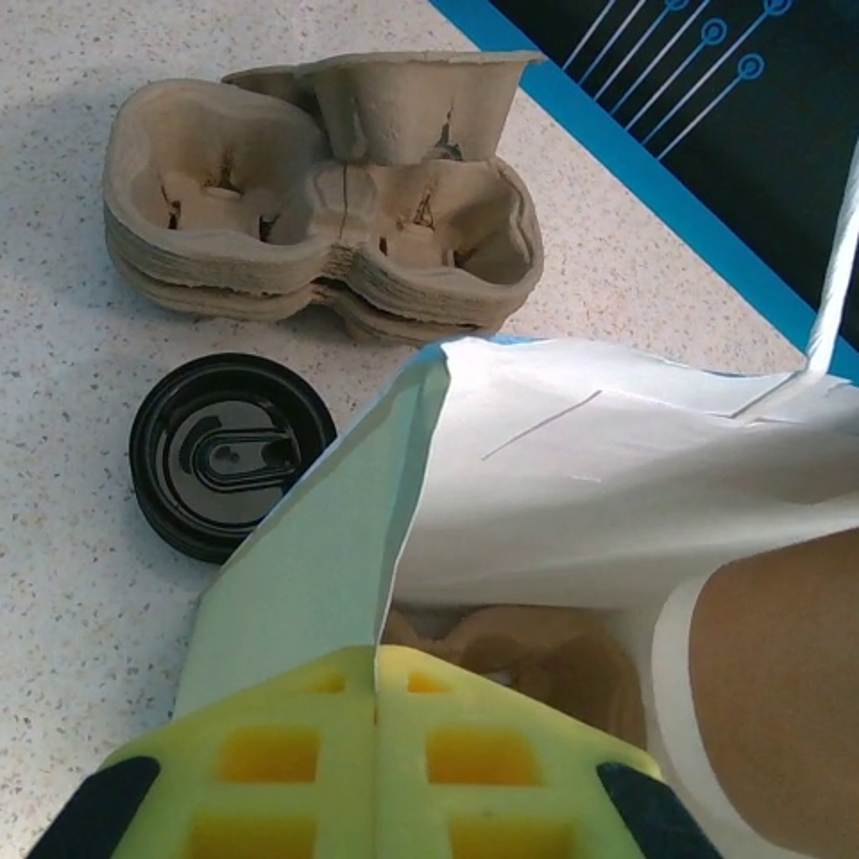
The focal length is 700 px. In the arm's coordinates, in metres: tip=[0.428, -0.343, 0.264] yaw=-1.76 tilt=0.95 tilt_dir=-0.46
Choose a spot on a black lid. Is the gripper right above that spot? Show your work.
Black lid: at (233, 428)
Where the gripper would land: (183, 725)
Error right in the image ≈ 0.004 m
Error up in the image ≈ 0.125 m
Image right, in the arm's axes = (cos(yaw), sin(yaw)) = (cos(-1.76), sin(-1.76)) = (-0.188, -0.982)
Image up, in the arm's axes = (-sin(yaw), cos(yaw)) = (0.982, -0.188)
Move = error right · image right + error up · image up = 0.004 · (-0.188, -0.982) + 0.125 · (0.982, -0.188) = (0.122, -0.027) m
New position = tip + move = (0.428, -0.343) + (0.122, -0.027) = (0.550, -0.370) m
Length of the move = √(0.122² + (-0.027)²) = 0.125 m
Lined up (within 0.02 m)? 0.125 ≥ 0.02, so no
